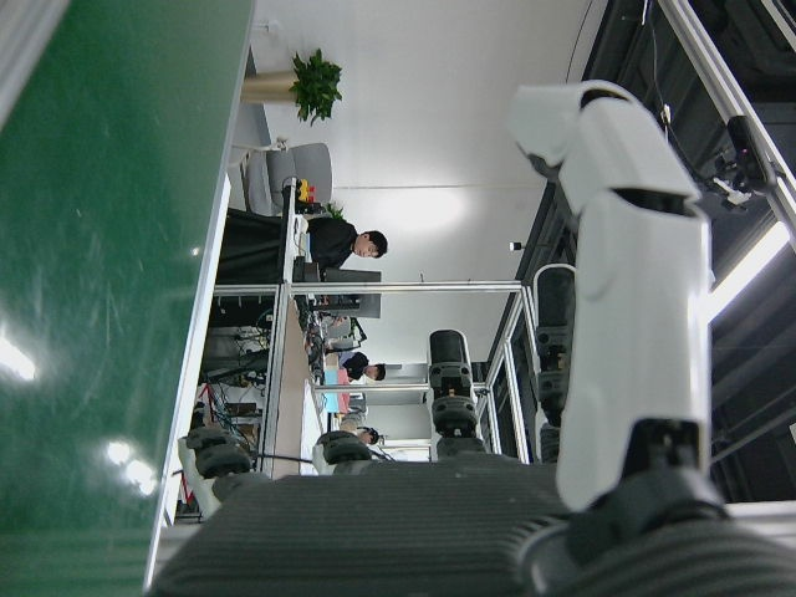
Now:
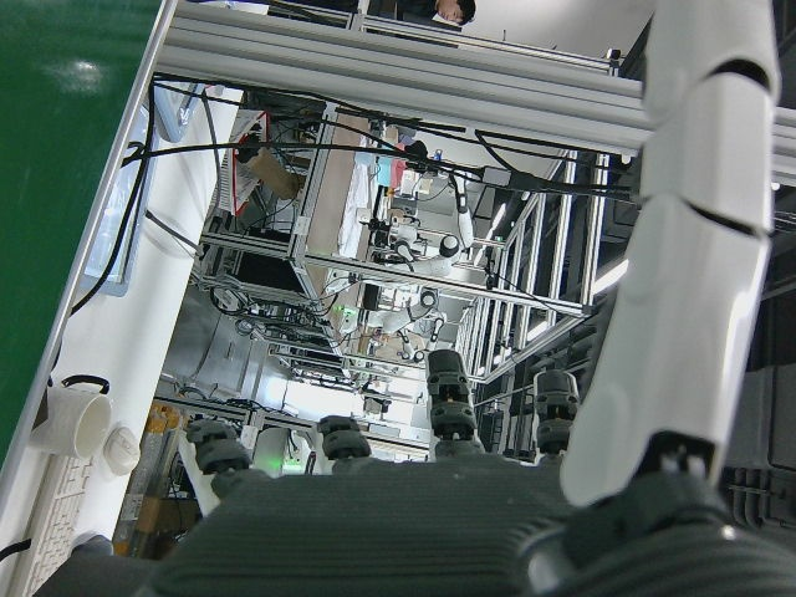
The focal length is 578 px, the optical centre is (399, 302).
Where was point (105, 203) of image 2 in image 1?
out of view
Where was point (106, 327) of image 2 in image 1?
out of view
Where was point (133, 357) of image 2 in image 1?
out of view
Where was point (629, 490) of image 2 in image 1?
on the gripper
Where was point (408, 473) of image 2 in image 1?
on the gripper
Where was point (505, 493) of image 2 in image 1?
on the gripper
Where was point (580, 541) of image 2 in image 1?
on the gripper
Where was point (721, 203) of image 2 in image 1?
moved
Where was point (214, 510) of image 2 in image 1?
on the gripper
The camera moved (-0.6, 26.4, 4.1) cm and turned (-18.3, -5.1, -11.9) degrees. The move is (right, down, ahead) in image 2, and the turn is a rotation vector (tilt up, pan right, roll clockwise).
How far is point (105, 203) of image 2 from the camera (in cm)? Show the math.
In image 1: out of view, so can't triangulate
Depth by eye ≈ 34.8 cm
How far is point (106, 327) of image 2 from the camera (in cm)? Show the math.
In image 1: out of view, so can't triangulate
Depth by eye ≈ 92.0 cm
